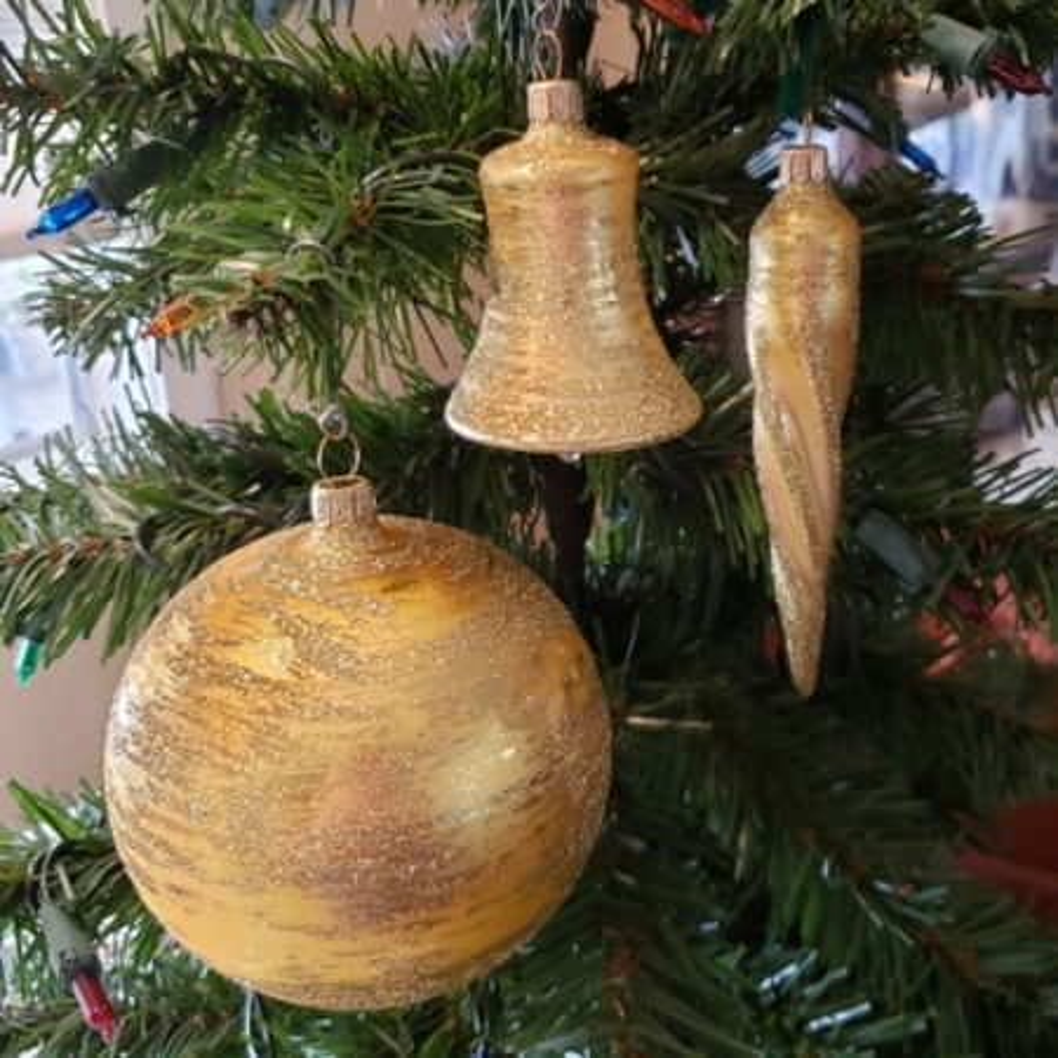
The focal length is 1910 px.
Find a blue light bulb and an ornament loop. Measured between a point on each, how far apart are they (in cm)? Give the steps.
Blue light bulb: pixel (64, 215), depth ~ 40.2 cm
Ornament loop: pixel (330, 433), depth ~ 40.3 cm
Gap across the image ~ 7.2 cm
Depth gap = 40.3 - 40.2 = 0.1 cm
Total distance = sqrt(gap across the image**2 + depth gap**2) = sqrt(7.2**2 + 0.1**2) = 7.2 cm
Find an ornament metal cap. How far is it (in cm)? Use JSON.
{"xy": [344, 501], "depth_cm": 37.8}
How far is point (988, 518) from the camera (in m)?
0.455
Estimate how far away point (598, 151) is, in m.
0.365
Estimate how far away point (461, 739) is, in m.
0.357
